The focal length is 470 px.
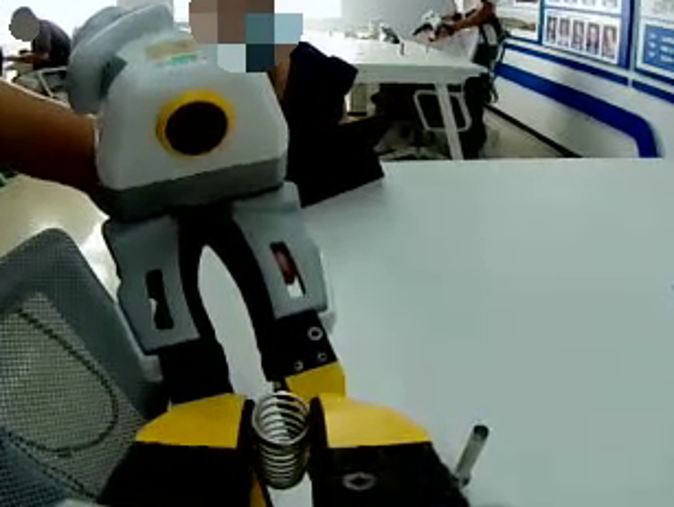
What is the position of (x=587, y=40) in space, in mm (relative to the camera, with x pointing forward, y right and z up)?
(2697, 1831, 1411)

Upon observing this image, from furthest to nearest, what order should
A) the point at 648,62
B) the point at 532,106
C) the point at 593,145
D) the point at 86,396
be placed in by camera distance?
the point at 532,106, the point at 593,145, the point at 648,62, the point at 86,396

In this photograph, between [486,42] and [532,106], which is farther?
[532,106]

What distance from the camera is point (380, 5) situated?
405.5 centimetres

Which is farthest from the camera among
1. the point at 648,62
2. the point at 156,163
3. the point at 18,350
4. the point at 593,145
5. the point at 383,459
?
the point at 593,145

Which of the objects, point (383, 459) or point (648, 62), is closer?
point (383, 459)

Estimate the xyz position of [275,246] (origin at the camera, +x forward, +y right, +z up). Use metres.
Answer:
(0.184, -0.024, 0.002)

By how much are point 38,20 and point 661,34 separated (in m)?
4.64

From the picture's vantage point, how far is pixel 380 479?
0.253ft

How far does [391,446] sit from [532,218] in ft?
2.12

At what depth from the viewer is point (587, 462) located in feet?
0.98

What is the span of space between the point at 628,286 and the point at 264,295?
51.4cm

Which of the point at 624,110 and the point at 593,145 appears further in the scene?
the point at 593,145

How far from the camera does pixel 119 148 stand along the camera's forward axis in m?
0.15

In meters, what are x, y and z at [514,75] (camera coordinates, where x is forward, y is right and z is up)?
(3.793, 1.664, 1.550)

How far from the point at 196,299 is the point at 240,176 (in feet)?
0.17

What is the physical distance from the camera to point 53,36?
3014mm

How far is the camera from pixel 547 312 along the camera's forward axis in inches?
18.32

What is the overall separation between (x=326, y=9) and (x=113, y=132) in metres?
4.50

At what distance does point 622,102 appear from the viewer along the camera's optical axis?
8.166ft

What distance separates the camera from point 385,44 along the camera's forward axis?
288.6 centimetres

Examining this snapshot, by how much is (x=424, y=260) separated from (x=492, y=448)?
0.908 feet

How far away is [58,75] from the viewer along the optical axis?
10.234ft
